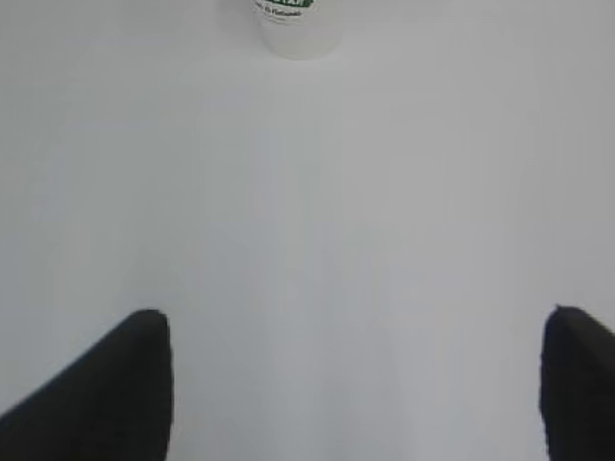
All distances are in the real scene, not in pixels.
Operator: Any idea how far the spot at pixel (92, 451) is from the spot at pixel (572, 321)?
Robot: about 6.9 centimeters
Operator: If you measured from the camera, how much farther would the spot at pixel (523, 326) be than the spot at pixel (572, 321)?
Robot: about 26.0 centimeters
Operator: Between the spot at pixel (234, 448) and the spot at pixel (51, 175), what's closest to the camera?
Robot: the spot at pixel (234, 448)
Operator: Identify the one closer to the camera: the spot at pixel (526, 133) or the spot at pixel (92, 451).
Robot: the spot at pixel (92, 451)
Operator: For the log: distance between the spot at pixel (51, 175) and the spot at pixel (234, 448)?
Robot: about 21.6 centimeters
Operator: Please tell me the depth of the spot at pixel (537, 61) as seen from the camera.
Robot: about 47.6 centimeters
